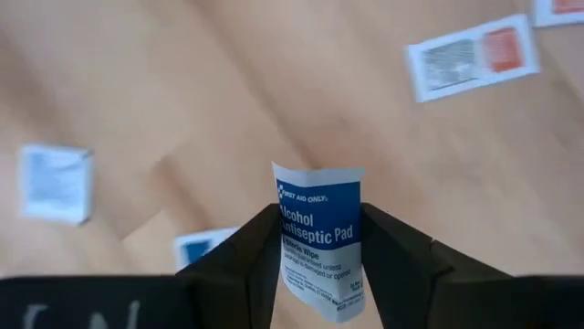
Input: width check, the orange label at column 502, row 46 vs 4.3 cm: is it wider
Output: no
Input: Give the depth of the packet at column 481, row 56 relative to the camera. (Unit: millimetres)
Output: Estimated at 159 mm.
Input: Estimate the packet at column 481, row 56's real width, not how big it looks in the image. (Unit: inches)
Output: Around 1.2 in, I'd say.
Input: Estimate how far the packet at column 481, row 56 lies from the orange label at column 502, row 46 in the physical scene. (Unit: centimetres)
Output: Best guess: 1.1 cm.
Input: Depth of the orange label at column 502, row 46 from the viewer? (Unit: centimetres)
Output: Approximately 15.7 cm.
